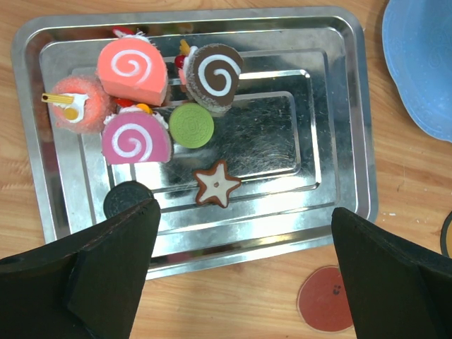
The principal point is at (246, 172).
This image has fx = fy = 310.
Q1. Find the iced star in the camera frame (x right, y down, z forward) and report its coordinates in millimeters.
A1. (-27, 11, 312)

